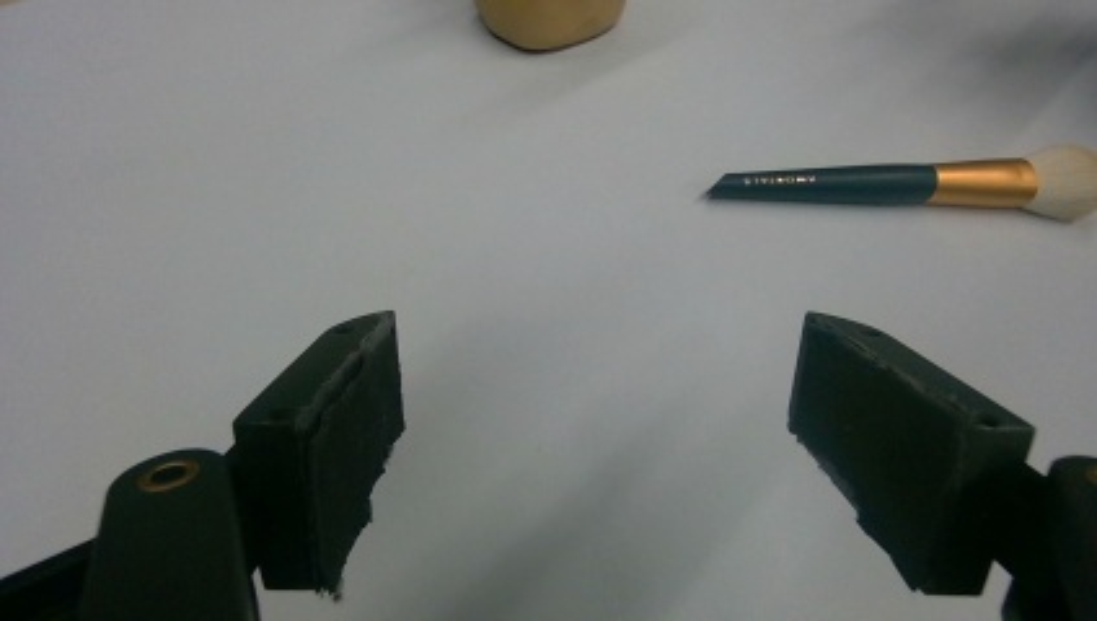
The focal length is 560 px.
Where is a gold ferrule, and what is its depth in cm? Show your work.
Position in the image: (992, 182)
Edges: (981, 161), (981, 205)
Apparent size = 205 − 161 = 44 px
True size ≈ 1.9 cm
Distance from the camera = focal length × true size ÷ apparent size = 560 × 1.9 ÷ 44 = 24.2 cm
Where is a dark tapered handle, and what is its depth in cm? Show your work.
Position in the image: (893, 185)
Edges: (717, 185), (935, 185)
Apparent size = 935 − 717 = 218 px
True size ≈ 9.4 cm
Distance from the camera = focal length × true size ÷ apparent size = 560 × 9.4 ÷ 218 = 24.1 cm
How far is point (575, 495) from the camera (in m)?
0.17
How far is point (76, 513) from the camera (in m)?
0.15
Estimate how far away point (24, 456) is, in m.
0.16
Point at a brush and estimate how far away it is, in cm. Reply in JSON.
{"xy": [1041, 185], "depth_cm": 24.4}
